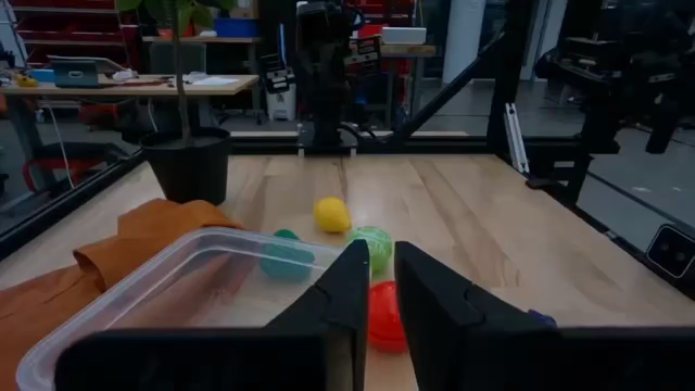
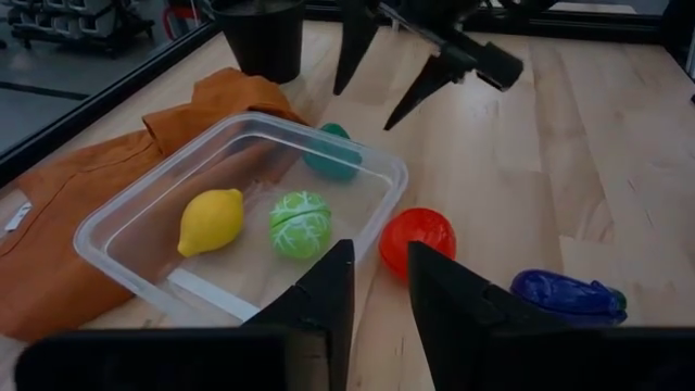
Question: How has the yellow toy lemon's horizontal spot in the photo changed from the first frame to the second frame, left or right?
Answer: left

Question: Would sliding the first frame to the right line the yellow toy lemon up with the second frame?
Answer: no

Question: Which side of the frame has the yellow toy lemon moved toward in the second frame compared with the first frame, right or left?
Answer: left

